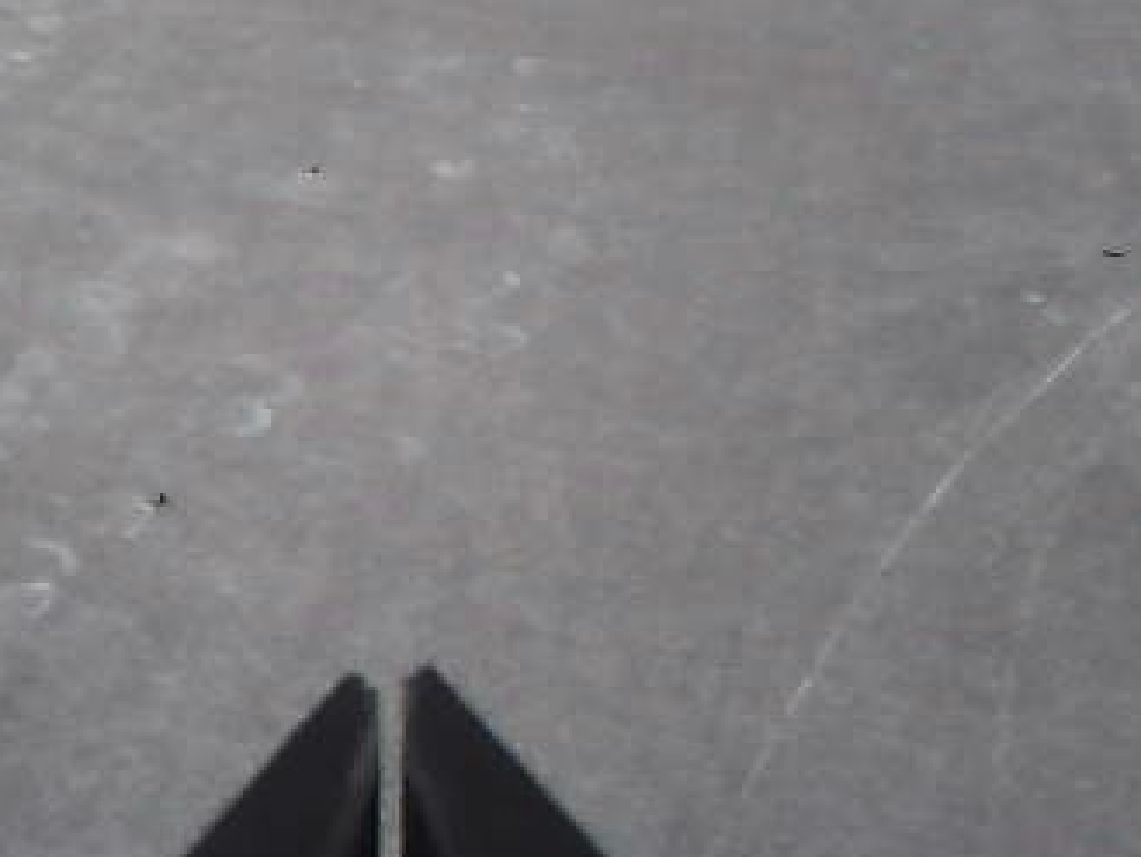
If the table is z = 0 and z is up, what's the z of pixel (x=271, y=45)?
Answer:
Its height is 0.0cm.
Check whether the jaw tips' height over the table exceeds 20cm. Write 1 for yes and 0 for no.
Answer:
0
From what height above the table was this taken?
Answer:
It's 21.0cm up.
